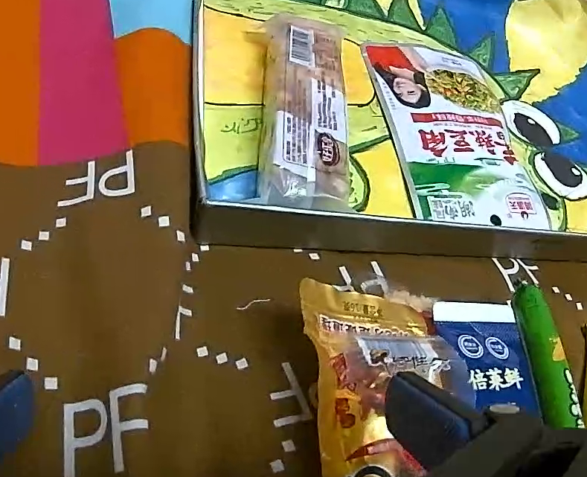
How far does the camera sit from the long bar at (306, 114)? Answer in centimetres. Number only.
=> 26.7
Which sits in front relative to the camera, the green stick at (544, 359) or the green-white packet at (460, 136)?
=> green stick
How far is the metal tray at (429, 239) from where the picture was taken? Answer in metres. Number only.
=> 0.264
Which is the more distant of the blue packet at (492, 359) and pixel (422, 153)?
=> pixel (422, 153)
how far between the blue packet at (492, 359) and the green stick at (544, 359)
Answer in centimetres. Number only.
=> 2.6
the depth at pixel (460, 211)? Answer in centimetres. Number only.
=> 29.4
